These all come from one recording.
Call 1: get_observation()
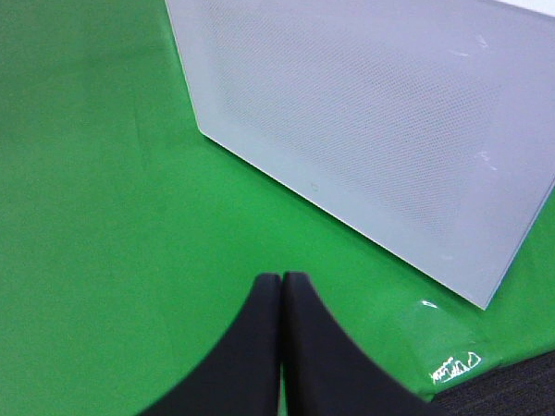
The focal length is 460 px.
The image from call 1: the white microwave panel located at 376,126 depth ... 0.319 meters
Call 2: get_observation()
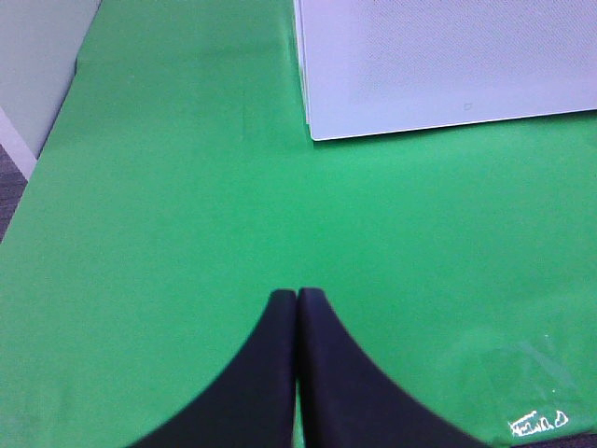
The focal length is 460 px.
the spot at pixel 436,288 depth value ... 0.393 meters
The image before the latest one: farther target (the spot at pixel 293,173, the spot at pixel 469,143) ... the spot at pixel 293,173
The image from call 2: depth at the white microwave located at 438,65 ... 0.453 meters
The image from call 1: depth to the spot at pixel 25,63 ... 0.665 meters
